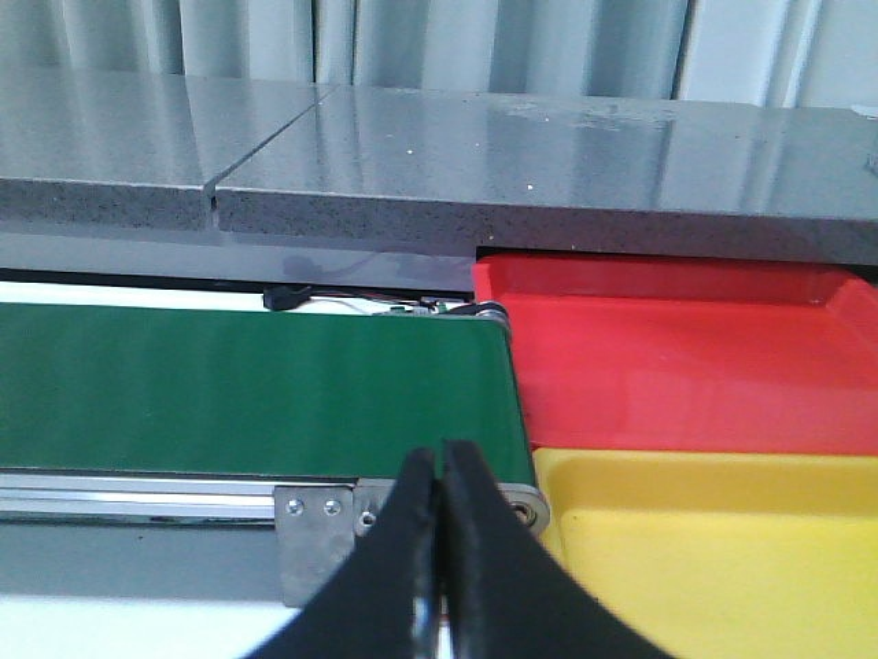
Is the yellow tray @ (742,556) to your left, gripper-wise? no
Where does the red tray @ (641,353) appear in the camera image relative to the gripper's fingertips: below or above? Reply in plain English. In the camera image, the red tray @ (641,353) is above the gripper's fingertips.
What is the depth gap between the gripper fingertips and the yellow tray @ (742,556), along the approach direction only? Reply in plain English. Counting only the direction the gripper points, the yellow tray @ (742,556) is ahead of the jaw tips by 0.178 m.
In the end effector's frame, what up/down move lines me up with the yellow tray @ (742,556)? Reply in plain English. The gripper's vertical error to the yellow tray @ (742,556), expressed in its own frame, is 0.161 m down.
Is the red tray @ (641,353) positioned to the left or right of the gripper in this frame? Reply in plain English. Compared with the jaws, the red tray @ (641,353) is off to the right.
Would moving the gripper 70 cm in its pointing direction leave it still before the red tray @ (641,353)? no
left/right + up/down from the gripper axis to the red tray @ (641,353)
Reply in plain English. To line the gripper up with the red tray @ (641,353) in its own frame, it should move 0.150 m right and 0.136 m down.
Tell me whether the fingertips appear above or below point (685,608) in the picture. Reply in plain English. The fingertips appear above point (685,608) in the picture.
